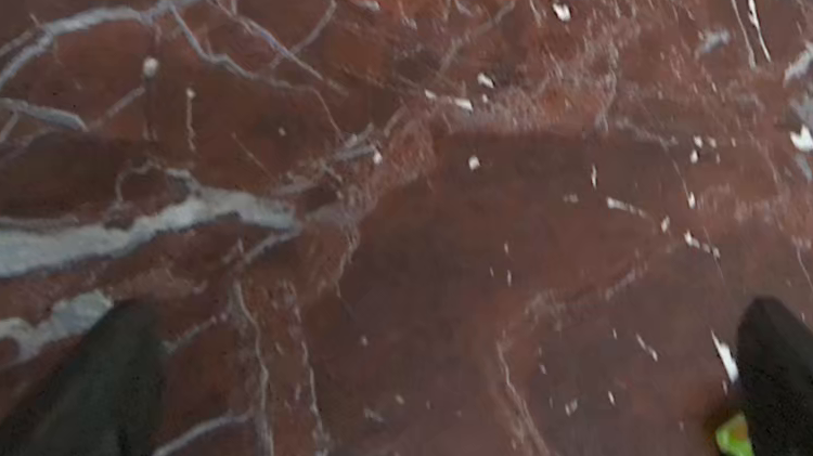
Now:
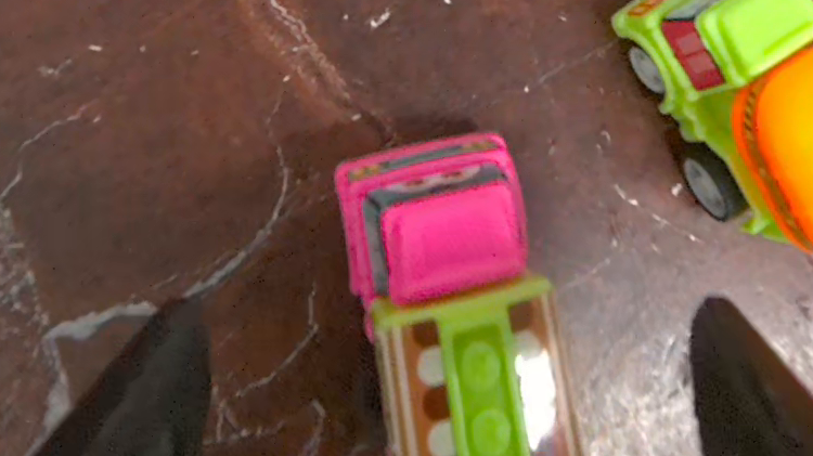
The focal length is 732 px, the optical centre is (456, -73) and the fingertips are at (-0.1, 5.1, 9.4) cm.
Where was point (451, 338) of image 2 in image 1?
out of view
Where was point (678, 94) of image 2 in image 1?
out of view
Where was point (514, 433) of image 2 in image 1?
out of view
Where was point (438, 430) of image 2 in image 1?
out of view
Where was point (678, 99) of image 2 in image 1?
out of view
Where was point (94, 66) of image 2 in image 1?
[398, 414]
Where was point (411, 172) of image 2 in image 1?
out of view
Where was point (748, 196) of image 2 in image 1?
out of view
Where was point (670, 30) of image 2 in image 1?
[754, 450]
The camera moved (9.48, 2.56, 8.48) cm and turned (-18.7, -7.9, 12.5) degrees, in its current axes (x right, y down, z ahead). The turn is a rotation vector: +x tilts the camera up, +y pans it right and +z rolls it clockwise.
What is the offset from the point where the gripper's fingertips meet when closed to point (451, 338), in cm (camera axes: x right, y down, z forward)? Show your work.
In image 1: out of view, so can't triangulate
Depth ≈ 9.7 cm
Right of the camera ≈ -0.1 cm
Down from the camera ≈ 5.1 cm
From the fingertips = (right, down, depth) − fingertips = (-0.1, 5.1, 9.7) − (-0.1, 5.1, 9.4) = (0.0, 0.0, 0.3) cm
Would the fingertips close on that exact spot? yes
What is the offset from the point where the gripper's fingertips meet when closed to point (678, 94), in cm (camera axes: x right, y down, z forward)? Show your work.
In image 1: out of view, so can't triangulate
Depth ≈ 13.1 cm
Right of the camera ≈ 4.0 cm
Down from the camera ≈ 2.8 cm
From the fingertips = (right, down, depth) − fingertips = (4.0, 2.8, 13.1) − (-0.1, 5.1, 9.4) = (4.1, -2.3, 3.7) cm
Would the fingertips close on that exact spot? no
